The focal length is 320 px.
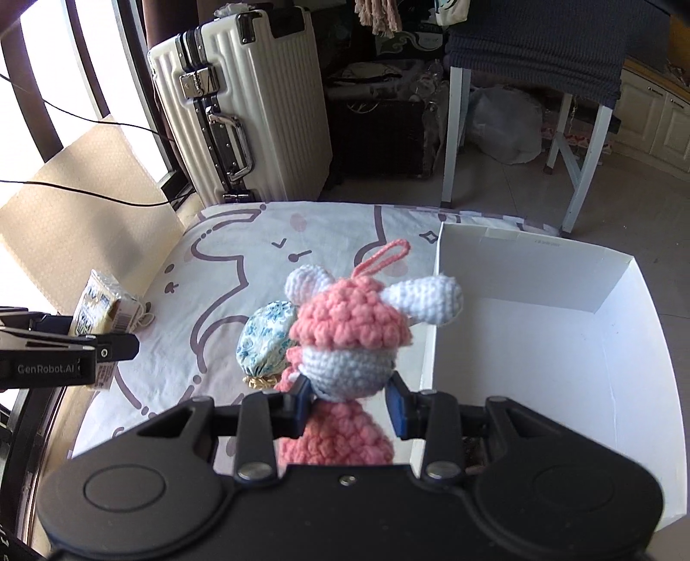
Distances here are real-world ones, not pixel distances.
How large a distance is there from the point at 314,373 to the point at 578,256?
1.163ft

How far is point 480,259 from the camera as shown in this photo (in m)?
0.36

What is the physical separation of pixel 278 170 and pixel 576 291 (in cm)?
53.6

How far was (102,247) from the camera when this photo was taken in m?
0.42

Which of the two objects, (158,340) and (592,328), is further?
(158,340)

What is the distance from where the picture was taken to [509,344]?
1.186 ft

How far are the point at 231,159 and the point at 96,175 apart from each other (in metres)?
0.27

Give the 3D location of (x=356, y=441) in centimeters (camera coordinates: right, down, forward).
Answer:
(0.2, 5.7, 11.9)

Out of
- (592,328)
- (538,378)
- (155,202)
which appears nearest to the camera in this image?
(538,378)

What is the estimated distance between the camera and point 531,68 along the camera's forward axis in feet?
1.42

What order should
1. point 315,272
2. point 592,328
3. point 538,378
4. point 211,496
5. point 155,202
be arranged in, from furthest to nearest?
point 155,202, point 592,328, point 538,378, point 315,272, point 211,496

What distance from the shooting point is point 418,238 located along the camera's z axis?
0.49 meters

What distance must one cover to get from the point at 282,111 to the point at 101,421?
0.60 m

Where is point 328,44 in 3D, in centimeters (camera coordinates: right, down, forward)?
(-9.1, -99.1, 96.0)

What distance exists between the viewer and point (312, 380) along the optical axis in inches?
4.87

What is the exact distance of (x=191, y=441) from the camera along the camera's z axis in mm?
63

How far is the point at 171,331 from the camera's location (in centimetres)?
42.6

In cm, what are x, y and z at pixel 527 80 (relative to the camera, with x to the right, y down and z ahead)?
(35.1, -43.5, 45.8)

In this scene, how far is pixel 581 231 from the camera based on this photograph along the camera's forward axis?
724 mm

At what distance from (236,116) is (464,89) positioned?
74.3 centimetres

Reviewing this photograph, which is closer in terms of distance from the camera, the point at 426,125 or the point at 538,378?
the point at 538,378

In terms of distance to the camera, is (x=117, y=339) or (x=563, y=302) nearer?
(x=117, y=339)

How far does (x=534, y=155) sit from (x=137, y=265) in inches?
45.94
